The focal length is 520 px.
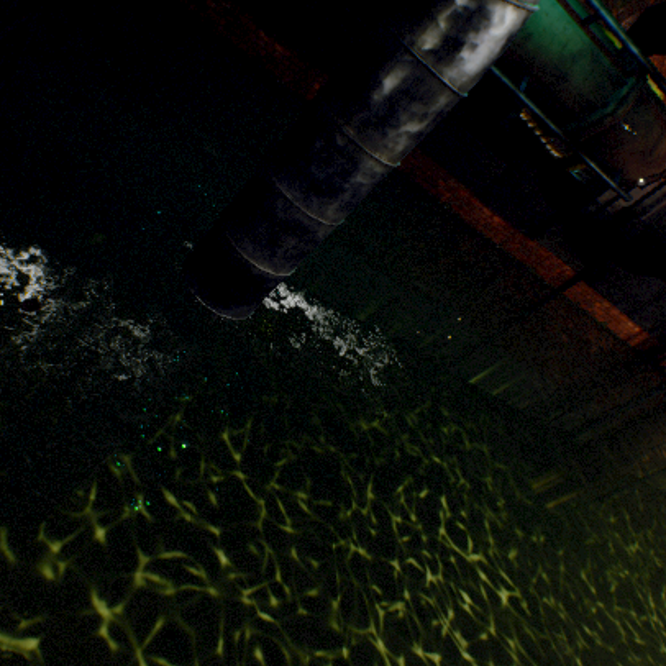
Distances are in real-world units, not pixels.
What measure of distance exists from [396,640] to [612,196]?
34.3ft

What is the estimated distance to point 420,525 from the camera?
10.7 meters

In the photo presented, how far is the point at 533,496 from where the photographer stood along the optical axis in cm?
1405

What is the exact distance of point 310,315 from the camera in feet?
35.6

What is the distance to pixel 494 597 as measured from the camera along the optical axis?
1094cm

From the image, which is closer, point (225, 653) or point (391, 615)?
point (225, 653)

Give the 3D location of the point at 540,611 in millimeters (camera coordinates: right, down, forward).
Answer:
(4063, 5526, 11620)

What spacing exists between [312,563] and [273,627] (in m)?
1.12

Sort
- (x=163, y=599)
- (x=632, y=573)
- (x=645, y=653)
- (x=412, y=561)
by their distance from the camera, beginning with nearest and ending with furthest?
(x=163, y=599) → (x=412, y=561) → (x=645, y=653) → (x=632, y=573)

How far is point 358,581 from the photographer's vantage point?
8.59 m

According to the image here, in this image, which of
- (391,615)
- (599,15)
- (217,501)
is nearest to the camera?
(599,15)

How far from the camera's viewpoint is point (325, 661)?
7367 millimetres

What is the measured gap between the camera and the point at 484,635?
10200 mm

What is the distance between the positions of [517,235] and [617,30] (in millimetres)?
4765

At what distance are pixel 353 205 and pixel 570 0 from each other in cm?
466

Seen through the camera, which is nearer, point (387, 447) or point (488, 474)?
point (387, 447)

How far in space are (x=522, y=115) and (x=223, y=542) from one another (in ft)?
45.9

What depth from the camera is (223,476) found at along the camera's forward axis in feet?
26.6

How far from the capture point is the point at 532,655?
10.5 meters

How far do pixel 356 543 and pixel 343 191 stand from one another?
24.4 feet

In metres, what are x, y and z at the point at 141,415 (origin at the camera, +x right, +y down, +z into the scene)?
(-1.66, 0.70, 4.42)

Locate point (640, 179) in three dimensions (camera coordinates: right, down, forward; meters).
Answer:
(4.45, -2.30, 8.10)

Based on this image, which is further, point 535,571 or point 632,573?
point 632,573
